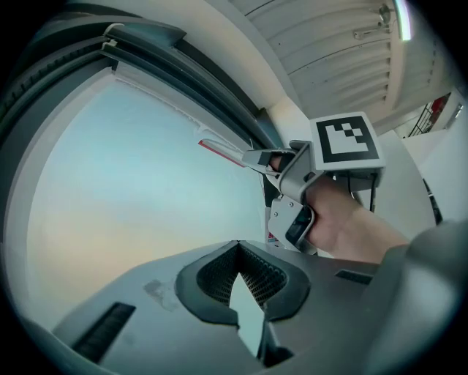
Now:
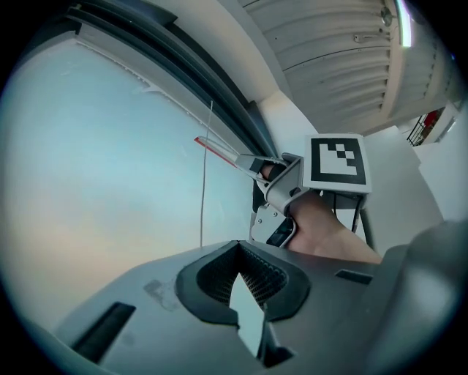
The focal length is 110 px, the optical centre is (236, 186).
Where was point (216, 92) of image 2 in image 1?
[250, 129]
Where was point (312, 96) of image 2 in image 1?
[316, 94]
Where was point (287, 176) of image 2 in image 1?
moved
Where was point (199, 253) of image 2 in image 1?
on the gripper
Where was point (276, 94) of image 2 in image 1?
[283, 99]
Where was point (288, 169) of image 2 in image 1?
moved
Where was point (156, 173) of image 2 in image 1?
[225, 194]
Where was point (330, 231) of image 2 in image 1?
moved
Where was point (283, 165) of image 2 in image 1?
moved
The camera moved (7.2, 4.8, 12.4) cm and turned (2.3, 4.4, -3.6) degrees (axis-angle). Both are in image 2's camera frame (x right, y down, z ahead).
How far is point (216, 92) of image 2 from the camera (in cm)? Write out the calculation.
Same point in image 1: (250, 129)
Lens distortion: too large to triangulate
Depth by eye ≈ 19.8 cm
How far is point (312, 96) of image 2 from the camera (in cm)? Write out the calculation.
Same point in image 1: (316, 94)
Lens distortion: too large to triangulate
Depth by eye ≈ 96.7 cm
